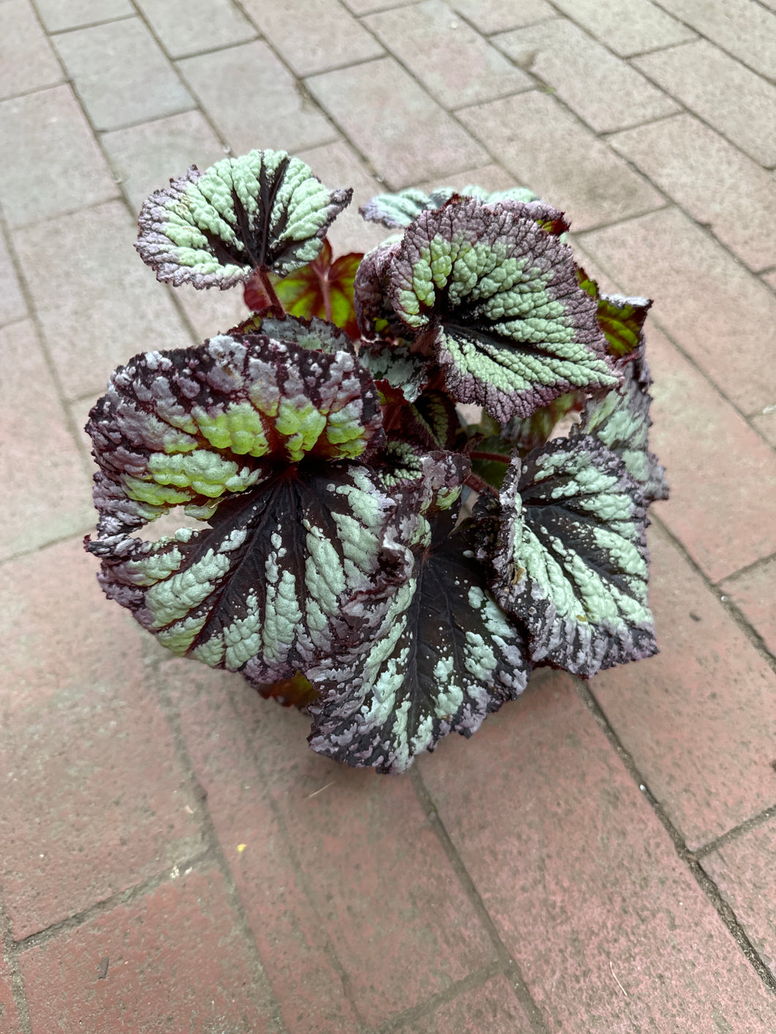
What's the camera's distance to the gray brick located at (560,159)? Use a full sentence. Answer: Along the camera's viewing axis, the gray brick located at (560,159) is 835 mm out.
